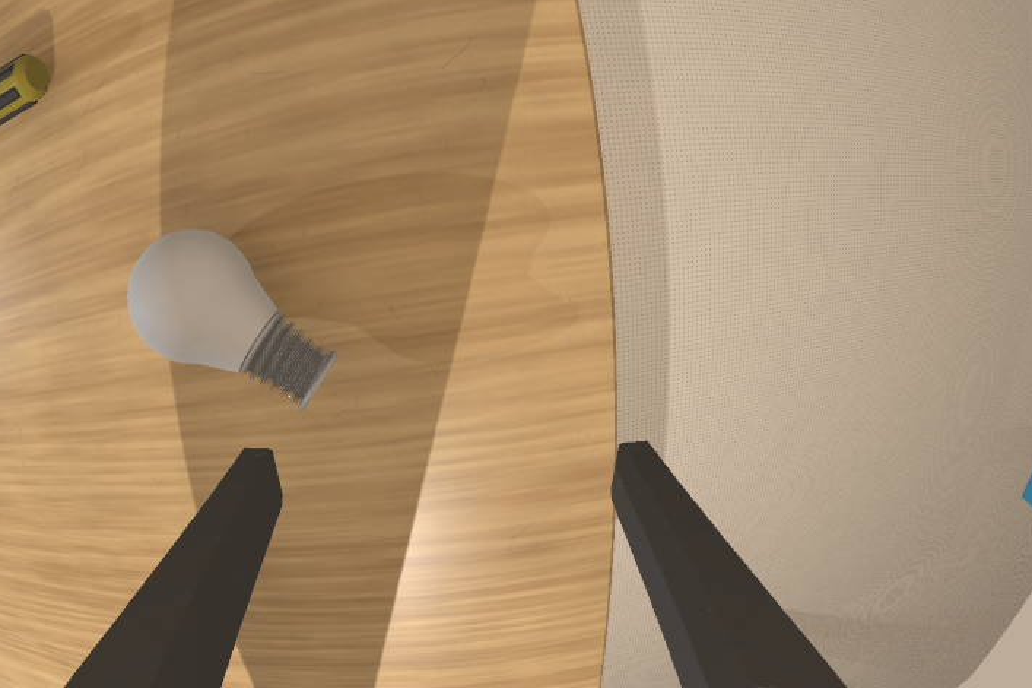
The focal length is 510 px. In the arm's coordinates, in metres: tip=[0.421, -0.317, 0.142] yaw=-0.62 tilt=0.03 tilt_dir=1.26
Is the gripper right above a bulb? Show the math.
Bulb: at (219, 314)
Going straight down, the gripper lands at: (445, 330)
Offset right in the image ≈ -0.071 m
Offset up in the image ≈ 0.020 m
Image right, in the arm's axes = (cos(yaw), sin(yaw)) = (cos(-0.62), sin(-0.62)) = (0.814, -0.581)
Image up, in the arm's axes = (-sin(yaw), cos(yaw)) = (0.581, 0.814)
Move = offset right * image right + offset up * image up = -0.071 * (0.814, -0.581) + 0.020 * (0.581, 0.814) = (-0.046, 0.058) m
New position = tip + move = (0.421, -0.317) + (-0.046, 0.058) = (0.375, -0.259) m
Distance to move = sqrt((-0.046)^2 + 0.058^2) = 0.074 m
Lined up (within 0.02 m)? 0.074 >= 0.02, so no
